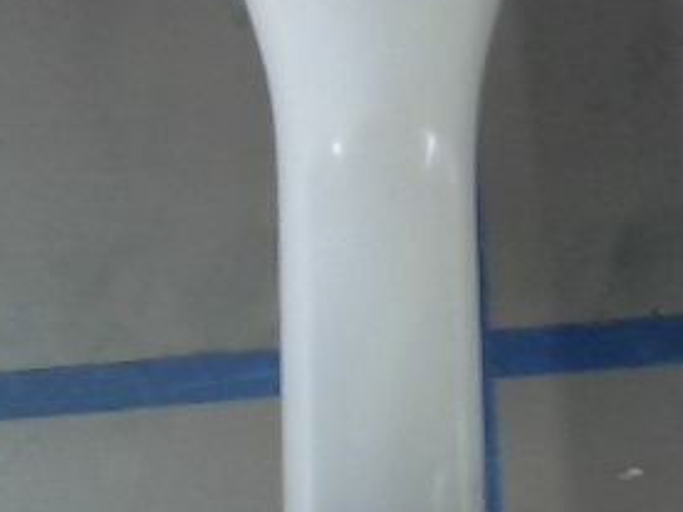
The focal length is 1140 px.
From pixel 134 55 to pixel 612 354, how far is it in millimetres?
109

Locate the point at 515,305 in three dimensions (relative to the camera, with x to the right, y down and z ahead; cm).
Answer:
(3.4, 1.0, 22.6)

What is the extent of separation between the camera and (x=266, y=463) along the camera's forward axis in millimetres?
231

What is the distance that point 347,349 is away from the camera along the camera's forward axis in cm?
12.1

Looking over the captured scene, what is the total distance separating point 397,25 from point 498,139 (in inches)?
4.00

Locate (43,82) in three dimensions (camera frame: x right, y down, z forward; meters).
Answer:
(-0.056, -0.033, 0.215)

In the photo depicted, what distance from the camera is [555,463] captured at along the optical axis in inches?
9.14

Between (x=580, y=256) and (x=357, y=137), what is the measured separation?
0.370 feet

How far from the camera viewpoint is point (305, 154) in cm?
12.3

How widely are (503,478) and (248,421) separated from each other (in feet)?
0.174

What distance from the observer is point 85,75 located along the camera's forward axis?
21.5 cm

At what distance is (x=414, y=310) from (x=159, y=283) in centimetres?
11.1

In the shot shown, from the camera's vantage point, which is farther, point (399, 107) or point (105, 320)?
point (105, 320)

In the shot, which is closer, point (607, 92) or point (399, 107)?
point (399, 107)

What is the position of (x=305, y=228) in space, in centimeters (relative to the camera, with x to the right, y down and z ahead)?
(-0.4, -0.3, 12.3)

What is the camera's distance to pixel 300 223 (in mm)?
124

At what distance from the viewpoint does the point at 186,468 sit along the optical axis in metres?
0.231

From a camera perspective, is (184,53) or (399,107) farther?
(184,53)

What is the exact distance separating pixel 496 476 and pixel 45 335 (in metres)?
0.095

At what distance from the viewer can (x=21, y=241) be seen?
0.221 m

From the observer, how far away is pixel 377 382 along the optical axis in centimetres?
12.1
